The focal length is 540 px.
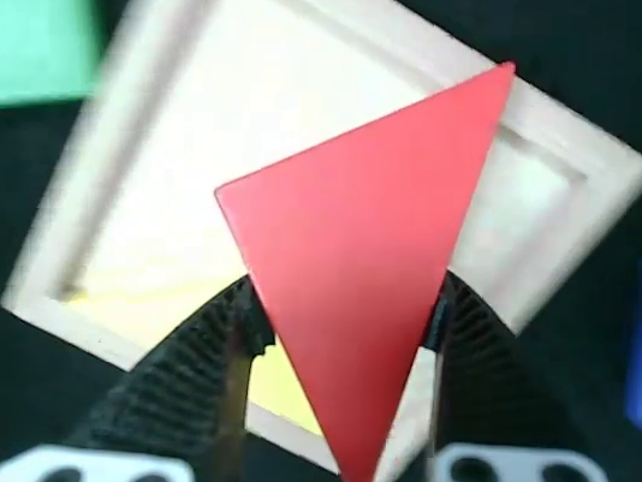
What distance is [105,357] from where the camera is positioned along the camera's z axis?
0.160m

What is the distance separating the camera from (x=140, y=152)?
13.9cm

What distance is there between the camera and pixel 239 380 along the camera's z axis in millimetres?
104

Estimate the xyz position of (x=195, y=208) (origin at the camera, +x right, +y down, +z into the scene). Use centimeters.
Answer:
(-3.3, -0.9, 14.4)

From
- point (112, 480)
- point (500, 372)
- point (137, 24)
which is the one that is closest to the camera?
point (112, 480)

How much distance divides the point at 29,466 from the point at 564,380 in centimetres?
14.0

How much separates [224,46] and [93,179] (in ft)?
0.157

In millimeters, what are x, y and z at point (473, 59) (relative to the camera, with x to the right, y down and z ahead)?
(36, -43, 126)

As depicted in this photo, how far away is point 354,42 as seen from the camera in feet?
0.416

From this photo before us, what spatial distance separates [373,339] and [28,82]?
0.099 m

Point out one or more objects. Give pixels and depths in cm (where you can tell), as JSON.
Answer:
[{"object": "tray", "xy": [553, 143], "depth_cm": 13.3}, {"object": "red triangle", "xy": [362, 251]}]

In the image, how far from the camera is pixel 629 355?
0.157 meters

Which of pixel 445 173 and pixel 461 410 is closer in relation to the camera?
pixel 461 410

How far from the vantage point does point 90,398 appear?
170 mm

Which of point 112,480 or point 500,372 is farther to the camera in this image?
point 500,372

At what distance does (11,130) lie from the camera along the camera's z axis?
14.0 centimetres

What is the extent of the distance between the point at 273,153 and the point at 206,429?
74mm

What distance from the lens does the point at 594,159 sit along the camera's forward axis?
134 millimetres
